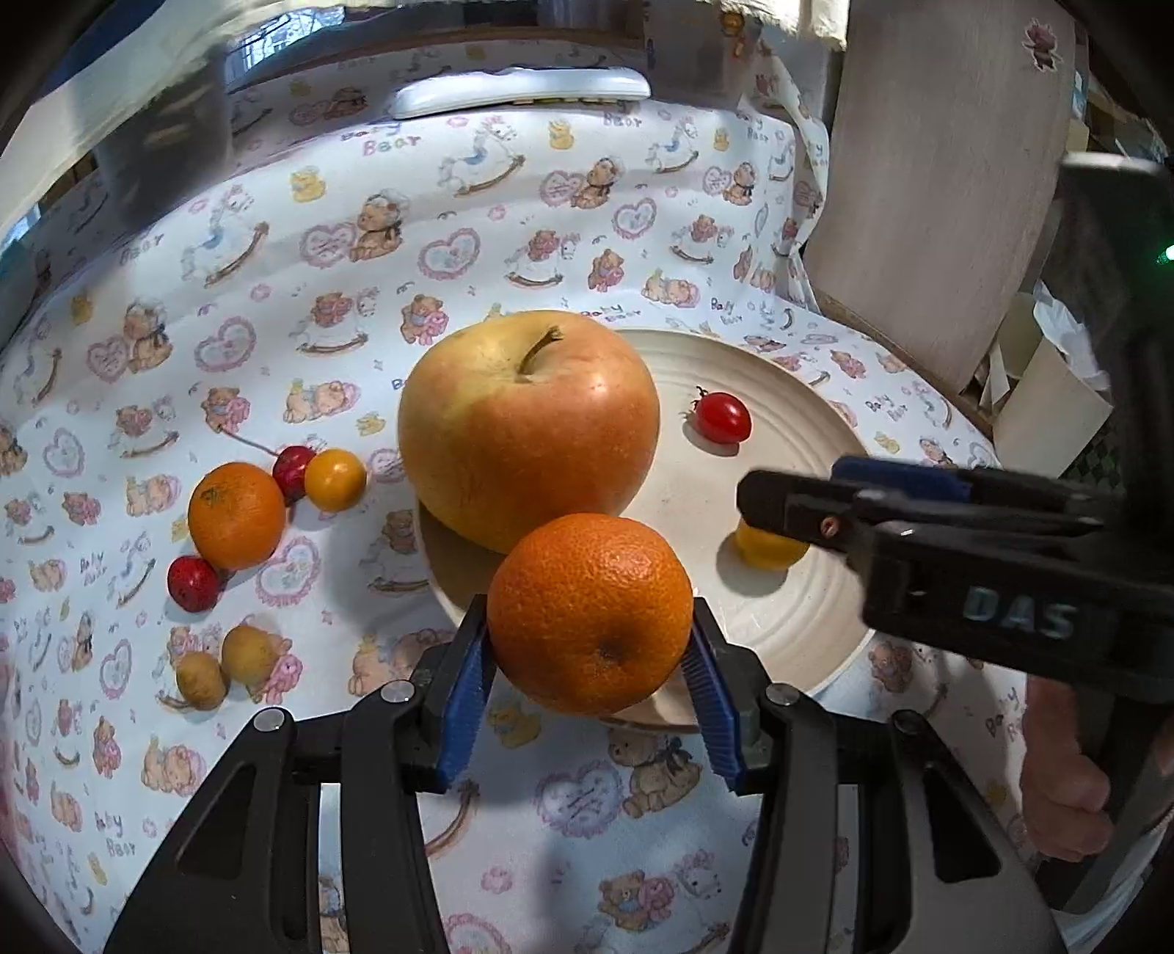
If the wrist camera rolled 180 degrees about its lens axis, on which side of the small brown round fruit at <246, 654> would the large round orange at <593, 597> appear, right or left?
left
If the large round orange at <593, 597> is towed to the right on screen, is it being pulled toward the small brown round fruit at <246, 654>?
no
